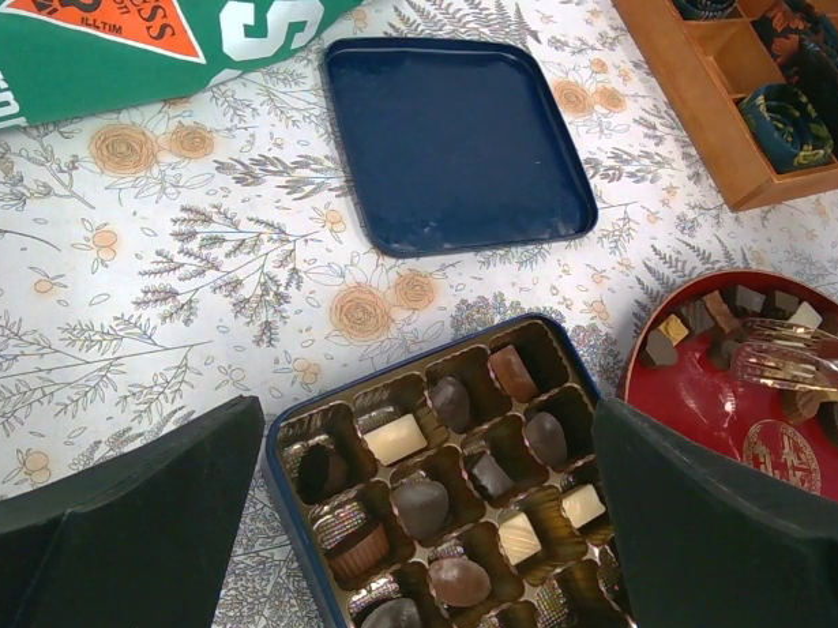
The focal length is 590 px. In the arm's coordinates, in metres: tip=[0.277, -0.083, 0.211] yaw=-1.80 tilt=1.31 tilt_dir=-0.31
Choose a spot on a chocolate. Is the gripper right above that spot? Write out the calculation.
Chocolate: at (459, 579)
Where the gripper would land: (337, 498)
Error right in the picture ≈ 0.071 m
Error up in the picture ≈ -0.037 m
Picture right, in the arm's axes = (cos(yaw), sin(yaw)) = (cos(-1.80), sin(-1.80)) = (-0.227, -0.974)
Picture up, in the arm's axes = (-sin(yaw), cos(yaw)) = (0.974, -0.227)
Move = error right × picture right + error up × picture up = 0.071 × (-0.227, -0.974) + (-0.037) × (0.974, -0.227) = (-0.052, -0.061) m
Goal = tip + move = (0.277, -0.083) + (-0.052, -0.061) = (0.225, -0.144) m
Length of the move = √((-0.052)² + (-0.061)²) = 0.080 m
Lined up (within 0.02 m)? 0.080 ≥ 0.02, so no
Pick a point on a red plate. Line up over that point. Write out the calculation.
Red plate: at (724, 412)
Where the gripper would land: (337, 498)
Error right in the picture ≈ 0.284 m
Error up in the picture ≈ 0.078 m
Picture right, in the arm's axes = (cos(yaw), sin(yaw)) = (cos(-1.80), sin(-1.80)) = (-0.227, -0.974)
Picture up, in the arm's axes = (-sin(yaw), cos(yaw)) = (0.974, -0.227)
Move = error right × picture right + error up × picture up = 0.284 × (-0.227, -0.974) + 0.078 × (0.974, -0.227) = (0.012, -0.294) m
Goal = tip + move = (0.277, -0.083) + (0.012, -0.294) = (0.289, -0.377) m
Length of the move = √(0.012² + (-0.294)²) = 0.294 m
Already lined up (within 0.02 m)? 0.294 ≥ 0.02, so no
